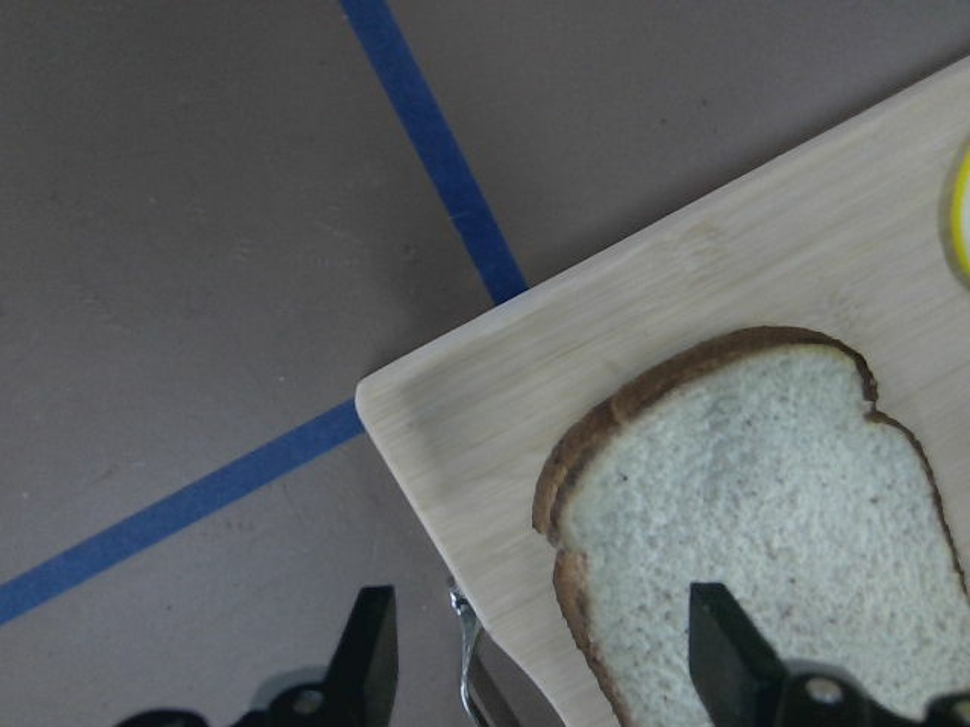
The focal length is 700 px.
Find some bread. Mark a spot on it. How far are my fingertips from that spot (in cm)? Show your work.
Where the fingertips would meet: pixel (541, 622), depth ≈ 16.0 cm
Bread: pixel (746, 465), depth ≈ 17.8 cm
Forward = object depth - fingertip depth = 17.8 - 16.0 = 1.8 cm
Right of the fingertips ≈ 5.3 cm
Down from the fingertips ≈ -3.3 cm
Total distance = √(forward² + right² + down²) = √(1.8² + 5.3² + (-3.3)²) = 6.5 cm
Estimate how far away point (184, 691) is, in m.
0.202
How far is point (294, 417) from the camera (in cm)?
18.7
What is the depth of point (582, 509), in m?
0.176
